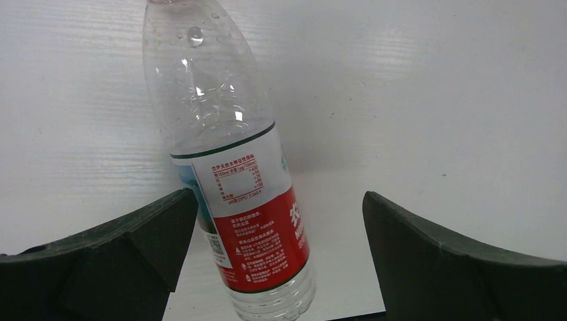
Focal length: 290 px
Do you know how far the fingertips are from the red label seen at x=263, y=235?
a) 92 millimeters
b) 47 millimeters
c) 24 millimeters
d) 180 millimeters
c)

